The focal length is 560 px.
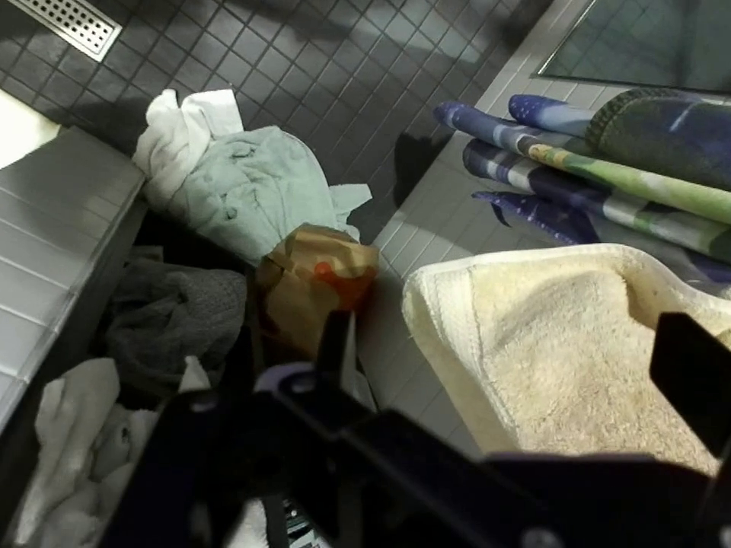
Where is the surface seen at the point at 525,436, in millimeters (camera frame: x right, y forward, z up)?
(89, 307, -91)

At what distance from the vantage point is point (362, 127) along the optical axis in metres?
1.125

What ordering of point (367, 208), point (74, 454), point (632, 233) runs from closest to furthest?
1. point (74, 454)
2. point (632, 233)
3. point (367, 208)

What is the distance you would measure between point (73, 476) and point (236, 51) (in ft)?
2.709

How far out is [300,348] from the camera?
883 mm

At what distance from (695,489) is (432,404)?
2.254 feet

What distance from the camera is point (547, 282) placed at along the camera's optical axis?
364 millimetres

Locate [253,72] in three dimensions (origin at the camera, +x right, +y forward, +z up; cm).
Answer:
(-20.5, 104.5, 37.1)

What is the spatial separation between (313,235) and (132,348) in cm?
34.3

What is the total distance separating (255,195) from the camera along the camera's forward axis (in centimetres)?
105.9

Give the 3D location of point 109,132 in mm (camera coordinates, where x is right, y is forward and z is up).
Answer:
(-454, 1028, 253)

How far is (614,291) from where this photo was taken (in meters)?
0.333

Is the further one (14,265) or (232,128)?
(232,128)

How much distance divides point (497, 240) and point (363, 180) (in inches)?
16.47

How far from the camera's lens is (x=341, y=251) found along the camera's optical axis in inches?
35.06

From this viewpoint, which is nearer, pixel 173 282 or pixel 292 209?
pixel 173 282

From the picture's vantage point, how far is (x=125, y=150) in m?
1.044

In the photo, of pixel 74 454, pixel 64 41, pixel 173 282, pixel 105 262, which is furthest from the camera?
pixel 64 41

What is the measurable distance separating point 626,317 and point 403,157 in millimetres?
902

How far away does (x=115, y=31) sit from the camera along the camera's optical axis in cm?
97.4

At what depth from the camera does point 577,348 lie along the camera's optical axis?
0.300m

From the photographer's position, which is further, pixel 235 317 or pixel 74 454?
pixel 235 317

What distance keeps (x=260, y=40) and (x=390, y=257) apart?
0.465 meters
